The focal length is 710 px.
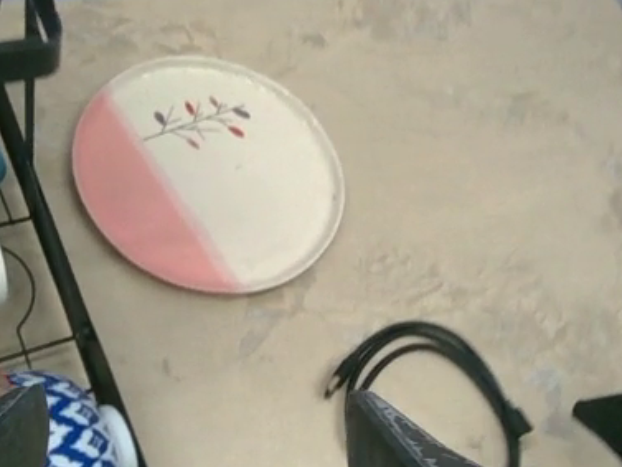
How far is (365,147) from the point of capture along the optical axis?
0.621 metres

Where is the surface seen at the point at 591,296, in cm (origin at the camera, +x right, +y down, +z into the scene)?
(23.4, 5.4, 62.8)

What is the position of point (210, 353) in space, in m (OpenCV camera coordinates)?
(-0.070, 0.083, 0.481)

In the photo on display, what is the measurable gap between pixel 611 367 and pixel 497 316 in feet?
0.344

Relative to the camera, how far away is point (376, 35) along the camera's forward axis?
0.696 metres

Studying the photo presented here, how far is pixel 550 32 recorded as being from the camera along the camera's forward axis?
789 millimetres

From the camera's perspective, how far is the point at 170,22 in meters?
0.616

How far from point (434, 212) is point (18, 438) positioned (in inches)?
20.43

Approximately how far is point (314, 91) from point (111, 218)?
22.7cm

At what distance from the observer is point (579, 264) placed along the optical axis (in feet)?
2.104

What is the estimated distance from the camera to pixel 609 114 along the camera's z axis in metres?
0.756

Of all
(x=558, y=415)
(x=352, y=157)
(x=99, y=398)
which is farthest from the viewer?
(x=352, y=157)

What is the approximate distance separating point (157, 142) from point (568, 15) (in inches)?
19.85

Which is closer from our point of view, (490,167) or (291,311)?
(291,311)

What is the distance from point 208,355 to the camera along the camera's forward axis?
0.479m

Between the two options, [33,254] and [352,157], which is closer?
[33,254]

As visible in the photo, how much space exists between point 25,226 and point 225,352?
163mm

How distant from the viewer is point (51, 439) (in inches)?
11.99

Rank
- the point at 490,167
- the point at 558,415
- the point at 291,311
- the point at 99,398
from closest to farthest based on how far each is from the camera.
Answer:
the point at 99,398, the point at 291,311, the point at 558,415, the point at 490,167

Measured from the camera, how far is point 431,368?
0.537 metres

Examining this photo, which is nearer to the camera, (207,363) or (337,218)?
(207,363)

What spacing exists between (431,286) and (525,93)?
260 mm

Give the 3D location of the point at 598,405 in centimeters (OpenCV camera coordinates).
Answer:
(18.0, 10.9, 46.4)
